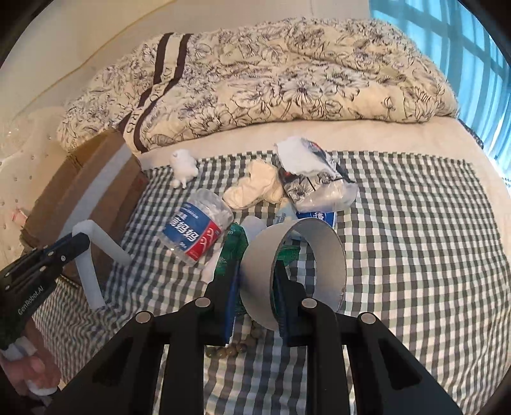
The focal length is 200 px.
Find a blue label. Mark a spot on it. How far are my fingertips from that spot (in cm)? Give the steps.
Where the fingertips would meet: at (256, 268), depth ≈ 12.9 cm
Blue label: at (195, 231), depth ≈ 21.9 cm
Forward = object depth − fingertip depth = 21.9 − 12.9 = 9.0 cm
Right of the fingertips ≈ -7.0 cm
Down from the fingertips ≈ -1.6 cm
Straight-line distance = √(forward² + right² + down²) = √(9.0² + (-7.0)² + (-1.6)²) = 11.5 cm
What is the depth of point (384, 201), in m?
0.23
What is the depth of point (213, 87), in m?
0.46
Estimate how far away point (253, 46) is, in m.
0.50
